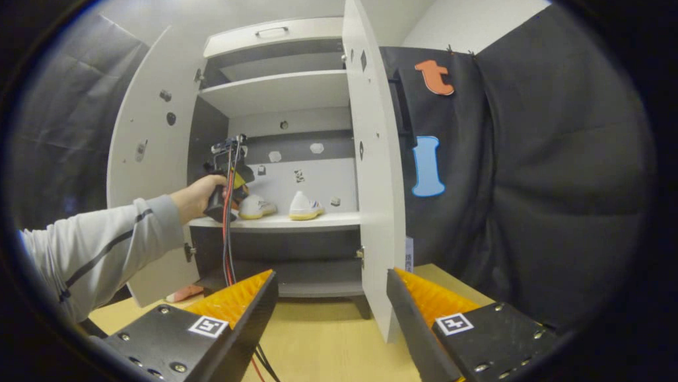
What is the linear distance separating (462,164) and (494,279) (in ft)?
2.51

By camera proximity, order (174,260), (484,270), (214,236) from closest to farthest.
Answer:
1. (174,260)
2. (214,236)
3. (484,270)

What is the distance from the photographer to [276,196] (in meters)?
0.76

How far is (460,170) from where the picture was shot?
2.963 ft

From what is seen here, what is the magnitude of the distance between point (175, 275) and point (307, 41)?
2.866 ft

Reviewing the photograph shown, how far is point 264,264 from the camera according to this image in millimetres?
692

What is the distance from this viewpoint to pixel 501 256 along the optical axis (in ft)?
2.77

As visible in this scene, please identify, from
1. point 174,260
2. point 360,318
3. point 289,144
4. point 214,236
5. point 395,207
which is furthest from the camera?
point 289,144

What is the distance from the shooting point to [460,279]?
95.5cm

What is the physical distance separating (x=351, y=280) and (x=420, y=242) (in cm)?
52.8

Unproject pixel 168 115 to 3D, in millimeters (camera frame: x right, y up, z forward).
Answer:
(-433, 214, 375)

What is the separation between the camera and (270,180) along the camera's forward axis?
762mm

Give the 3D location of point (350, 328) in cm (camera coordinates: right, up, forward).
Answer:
(3.3, -40.9, 44.7)

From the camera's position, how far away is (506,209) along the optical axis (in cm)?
82.3

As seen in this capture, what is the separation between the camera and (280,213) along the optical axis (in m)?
0.76

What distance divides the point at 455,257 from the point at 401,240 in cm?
96.2

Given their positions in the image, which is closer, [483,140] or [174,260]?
[174,260]

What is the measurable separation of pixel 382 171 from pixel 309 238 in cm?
56.5

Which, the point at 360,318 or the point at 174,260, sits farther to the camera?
the point at 360,318

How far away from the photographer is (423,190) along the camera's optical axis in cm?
91.9

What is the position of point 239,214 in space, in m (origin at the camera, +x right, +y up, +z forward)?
(-0.283, -0.077, 0.552)

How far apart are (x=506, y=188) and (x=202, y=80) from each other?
139.3 cm
